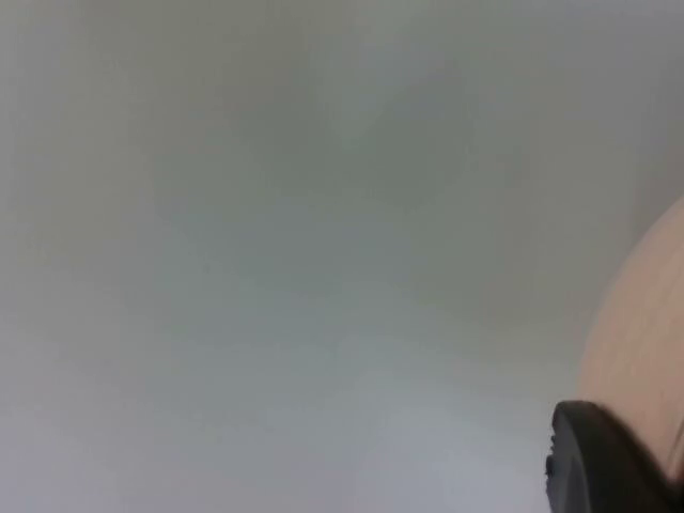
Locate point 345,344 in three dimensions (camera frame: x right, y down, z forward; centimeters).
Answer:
(0.0, 2.8, 23.7)

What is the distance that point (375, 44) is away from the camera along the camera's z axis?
9.04 inches

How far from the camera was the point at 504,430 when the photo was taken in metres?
0.242

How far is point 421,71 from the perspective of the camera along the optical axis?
0.231m

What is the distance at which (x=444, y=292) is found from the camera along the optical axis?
0.774 ft

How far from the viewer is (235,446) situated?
23.8 cm

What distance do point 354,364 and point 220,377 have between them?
0.048 metres

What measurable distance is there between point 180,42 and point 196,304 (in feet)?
0.298

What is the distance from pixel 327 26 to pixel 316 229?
7.0cm

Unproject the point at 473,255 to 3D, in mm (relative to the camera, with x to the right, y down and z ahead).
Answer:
(46, -4, 234)

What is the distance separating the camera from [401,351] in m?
0.238

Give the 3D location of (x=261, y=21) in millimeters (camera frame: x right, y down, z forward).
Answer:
(-29, -85, 227)

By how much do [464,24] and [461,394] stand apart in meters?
0.132

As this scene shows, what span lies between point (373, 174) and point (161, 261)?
0.081 meters

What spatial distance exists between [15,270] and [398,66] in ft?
0.496

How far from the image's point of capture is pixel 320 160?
0.760 ft

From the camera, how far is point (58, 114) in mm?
227

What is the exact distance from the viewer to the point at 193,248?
0.232 m
